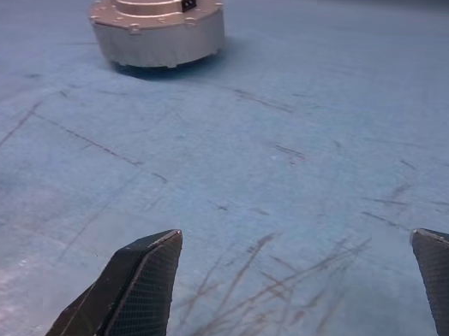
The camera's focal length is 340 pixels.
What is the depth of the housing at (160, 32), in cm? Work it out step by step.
Physical size ≈ 9.0 cm
Edge pixels: (94, 32), (224, 32)
Apparent size = 224 - 94 = 130 px
Depth = focal length × physical size / apparent size = 340 × 9.0 / 130 = 23.5 cm
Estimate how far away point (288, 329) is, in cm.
11.1
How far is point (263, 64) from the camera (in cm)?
25.8
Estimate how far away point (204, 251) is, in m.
0.133
